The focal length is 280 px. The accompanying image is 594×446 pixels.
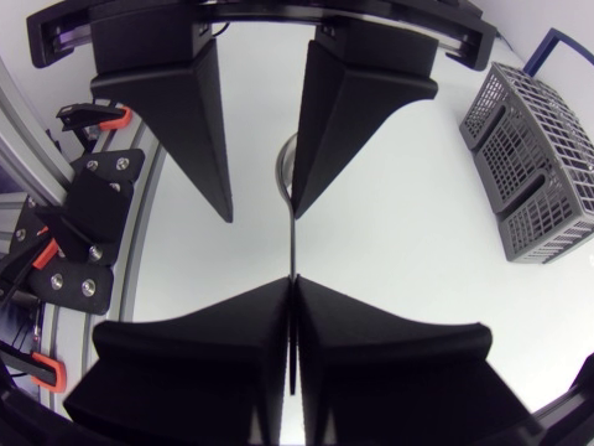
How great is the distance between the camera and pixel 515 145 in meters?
0.233

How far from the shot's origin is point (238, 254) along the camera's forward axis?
24.3 centimetres

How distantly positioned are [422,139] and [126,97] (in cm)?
34.3

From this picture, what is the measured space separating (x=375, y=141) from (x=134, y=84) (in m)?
0.296

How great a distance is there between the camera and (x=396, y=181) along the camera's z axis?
0.948ft

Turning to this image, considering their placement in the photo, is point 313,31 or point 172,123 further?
point 313,31

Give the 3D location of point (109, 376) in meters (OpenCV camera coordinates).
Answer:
(-0.031, 0.026, 0.034)

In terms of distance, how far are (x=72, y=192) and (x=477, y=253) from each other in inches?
14.56

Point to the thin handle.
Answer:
[292, 248]

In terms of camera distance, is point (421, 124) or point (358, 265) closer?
point (358, 265)

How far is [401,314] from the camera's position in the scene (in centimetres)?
22.4

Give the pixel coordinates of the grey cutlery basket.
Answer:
(550, 161)

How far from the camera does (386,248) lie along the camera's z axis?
25.3cm

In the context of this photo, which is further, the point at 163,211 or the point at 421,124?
the point at 421,124

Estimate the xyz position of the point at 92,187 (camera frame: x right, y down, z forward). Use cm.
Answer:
(-15.7, -2.5, 17.3)

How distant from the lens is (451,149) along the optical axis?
1.052 feet

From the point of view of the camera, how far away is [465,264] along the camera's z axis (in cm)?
24.8

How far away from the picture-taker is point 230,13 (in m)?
0.057

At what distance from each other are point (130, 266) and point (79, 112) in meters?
0.192
